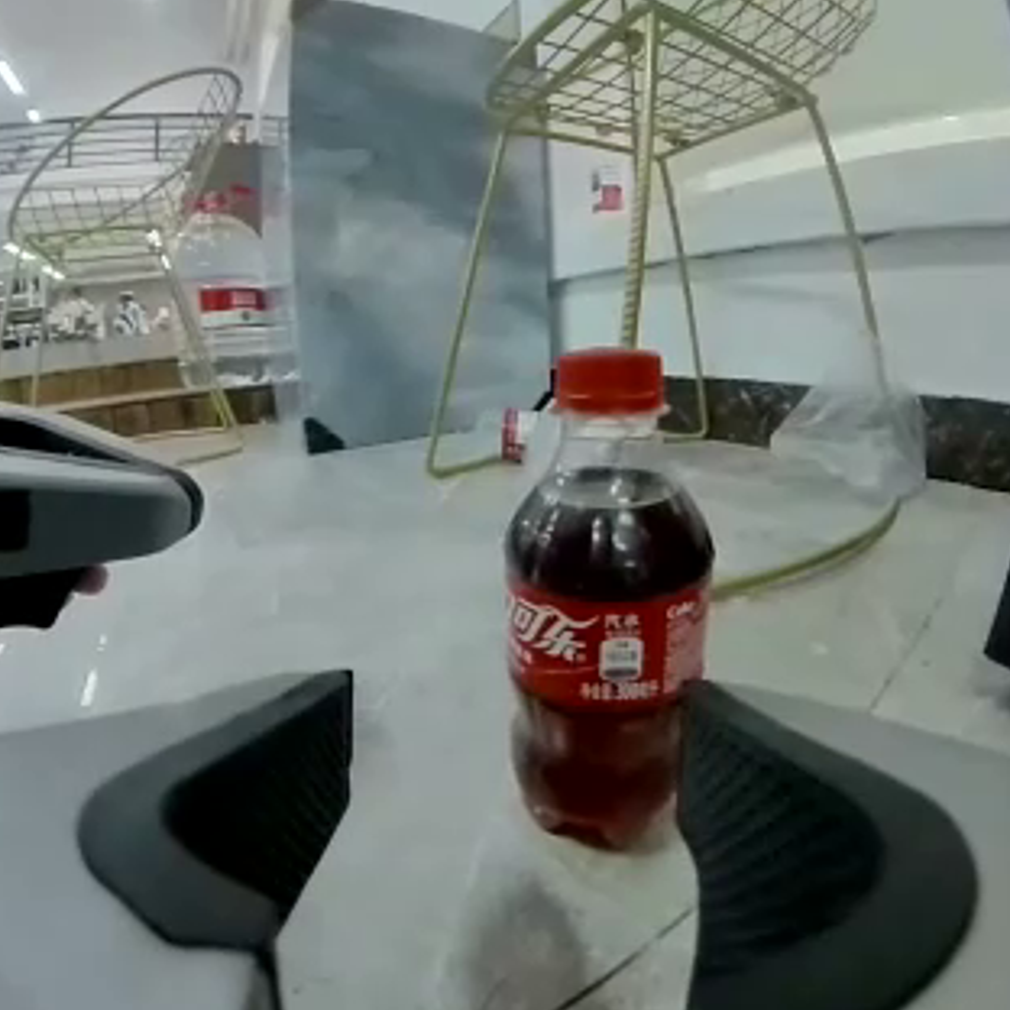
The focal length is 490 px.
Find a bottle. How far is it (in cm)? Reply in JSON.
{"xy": [610, 555], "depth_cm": 11.4}
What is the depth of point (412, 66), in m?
0.763
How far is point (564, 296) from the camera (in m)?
1.007
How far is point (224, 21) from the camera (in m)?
4.305
